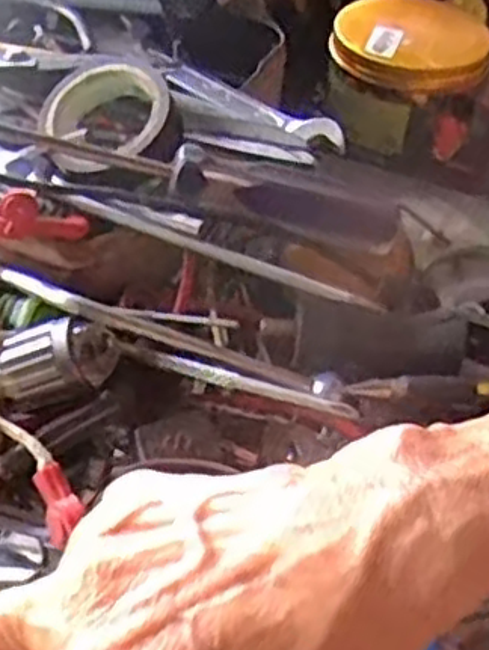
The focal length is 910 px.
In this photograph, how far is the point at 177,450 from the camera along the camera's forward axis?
32.0 centimetres

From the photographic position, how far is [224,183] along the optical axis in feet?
1.140

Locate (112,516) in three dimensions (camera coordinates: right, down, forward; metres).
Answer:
(-0.034, 0.049, 0.236)

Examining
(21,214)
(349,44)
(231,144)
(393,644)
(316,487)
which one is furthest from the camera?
(349,44)

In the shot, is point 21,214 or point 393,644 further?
point 21,214

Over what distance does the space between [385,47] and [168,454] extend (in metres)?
0.254

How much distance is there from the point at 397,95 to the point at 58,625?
33.5 centimetres

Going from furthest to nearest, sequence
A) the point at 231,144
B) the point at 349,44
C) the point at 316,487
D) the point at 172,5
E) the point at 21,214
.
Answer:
the point at 349,44 > the point at 172,5 > the point at 231,144 > the point at 21,214 > the point at 316,487

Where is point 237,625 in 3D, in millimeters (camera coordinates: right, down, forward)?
(-2, 67, 207)

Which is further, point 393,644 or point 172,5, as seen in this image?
point 172,5

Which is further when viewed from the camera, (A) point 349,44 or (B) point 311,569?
(A) point 349,44

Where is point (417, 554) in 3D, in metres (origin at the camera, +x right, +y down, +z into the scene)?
(0.041, 0.054, 0.215)

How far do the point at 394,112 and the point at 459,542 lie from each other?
29.2 centimetres

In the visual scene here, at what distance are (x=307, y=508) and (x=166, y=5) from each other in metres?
0.287

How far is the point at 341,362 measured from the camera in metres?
0.355

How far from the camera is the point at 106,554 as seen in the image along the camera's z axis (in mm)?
223

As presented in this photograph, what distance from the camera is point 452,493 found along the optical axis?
226mm

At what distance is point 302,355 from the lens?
0.355m

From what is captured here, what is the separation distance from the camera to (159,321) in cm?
34.2

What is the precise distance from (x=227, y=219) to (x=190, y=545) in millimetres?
159

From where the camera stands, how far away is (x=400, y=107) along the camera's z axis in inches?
17.97

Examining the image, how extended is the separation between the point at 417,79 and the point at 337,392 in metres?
0.190

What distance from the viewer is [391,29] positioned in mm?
470
